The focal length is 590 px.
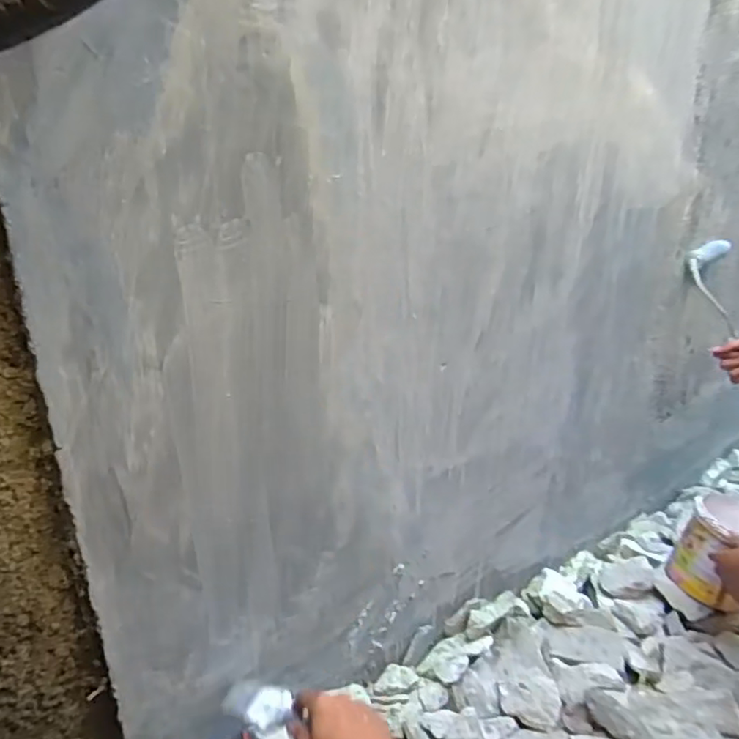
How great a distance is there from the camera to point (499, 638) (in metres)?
1.084

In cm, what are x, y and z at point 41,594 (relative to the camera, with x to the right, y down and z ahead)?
(-35.9, 24.6, 58.3)

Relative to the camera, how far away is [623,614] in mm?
1193

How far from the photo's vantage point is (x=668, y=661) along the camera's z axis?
3.738 ft

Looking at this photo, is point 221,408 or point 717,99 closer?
point 221,408

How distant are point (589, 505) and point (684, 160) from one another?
69.5 cm

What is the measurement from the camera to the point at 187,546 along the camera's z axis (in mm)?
675

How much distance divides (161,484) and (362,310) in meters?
0.328

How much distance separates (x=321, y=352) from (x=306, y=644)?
46.4 centimetres

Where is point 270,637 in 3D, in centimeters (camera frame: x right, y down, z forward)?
(-14.5, 38.4, 81.4)

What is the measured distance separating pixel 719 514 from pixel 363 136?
1148 millimetres

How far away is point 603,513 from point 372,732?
3.190 feet

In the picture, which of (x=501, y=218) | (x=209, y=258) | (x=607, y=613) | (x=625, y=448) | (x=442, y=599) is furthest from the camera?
(x=625, y=448)

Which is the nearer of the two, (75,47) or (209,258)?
(75,47)

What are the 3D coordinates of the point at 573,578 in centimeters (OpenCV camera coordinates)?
(40.8, 43.6, 129.0)

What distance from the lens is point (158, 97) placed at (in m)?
0.520

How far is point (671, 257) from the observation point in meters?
1.218

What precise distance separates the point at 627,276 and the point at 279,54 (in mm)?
777

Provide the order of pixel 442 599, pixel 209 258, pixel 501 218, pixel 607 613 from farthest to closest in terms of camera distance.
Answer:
pixel 607 613 → pixel 442 599 → pixel 501 218 → pixel 209 258

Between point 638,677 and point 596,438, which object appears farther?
point 596,438

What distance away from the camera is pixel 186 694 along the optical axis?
739 mm

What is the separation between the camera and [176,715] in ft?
2.439

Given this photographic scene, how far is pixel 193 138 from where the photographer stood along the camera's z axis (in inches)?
21.69
